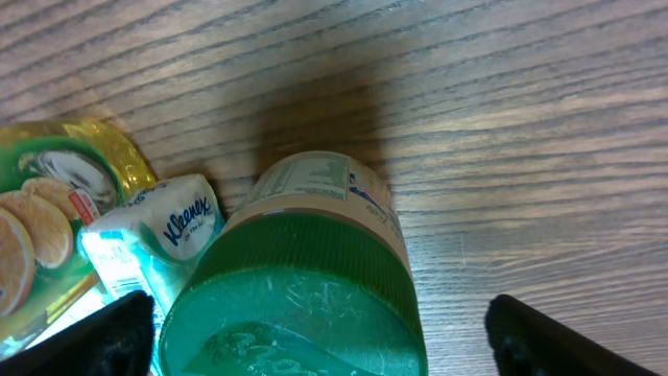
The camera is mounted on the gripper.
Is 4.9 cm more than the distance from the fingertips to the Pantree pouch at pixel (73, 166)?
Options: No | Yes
No
